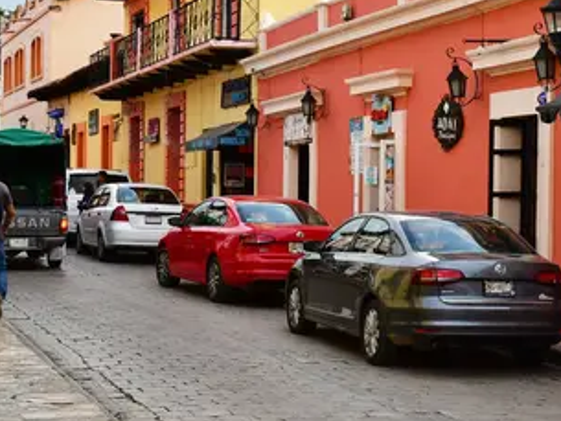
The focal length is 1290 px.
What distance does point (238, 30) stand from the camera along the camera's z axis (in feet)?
94.3

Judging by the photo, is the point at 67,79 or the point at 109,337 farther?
the point at 67,79

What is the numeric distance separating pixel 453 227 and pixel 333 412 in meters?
3.51

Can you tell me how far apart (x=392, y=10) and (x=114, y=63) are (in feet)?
64.2

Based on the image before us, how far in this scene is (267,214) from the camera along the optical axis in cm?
1801

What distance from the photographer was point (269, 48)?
2693cm

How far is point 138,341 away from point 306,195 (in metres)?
11.8

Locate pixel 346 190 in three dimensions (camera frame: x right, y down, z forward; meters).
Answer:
(1.17, -0.36, 22.77)

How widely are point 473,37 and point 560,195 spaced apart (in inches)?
129

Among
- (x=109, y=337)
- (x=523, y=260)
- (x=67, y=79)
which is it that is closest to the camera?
(x=523, y=260)

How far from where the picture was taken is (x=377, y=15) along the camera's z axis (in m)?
20.7

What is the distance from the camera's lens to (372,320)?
12273 millimetres

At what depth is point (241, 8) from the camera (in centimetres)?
2877

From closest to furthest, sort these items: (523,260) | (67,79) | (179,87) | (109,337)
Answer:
(523,260) < (109,337) < (179,87) < (67,79)

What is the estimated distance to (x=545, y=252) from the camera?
51.2ft

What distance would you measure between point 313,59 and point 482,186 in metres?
7.58

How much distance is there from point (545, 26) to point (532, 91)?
105 centimetres

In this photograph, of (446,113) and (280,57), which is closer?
(446,113)

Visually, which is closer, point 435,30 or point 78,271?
point 435,30

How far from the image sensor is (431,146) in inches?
751

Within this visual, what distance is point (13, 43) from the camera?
57946 millimetres

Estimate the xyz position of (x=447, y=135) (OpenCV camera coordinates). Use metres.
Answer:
(2.38, -1.07, 18.22)

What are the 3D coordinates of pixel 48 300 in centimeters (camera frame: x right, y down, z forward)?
(-322, 125, 1807)
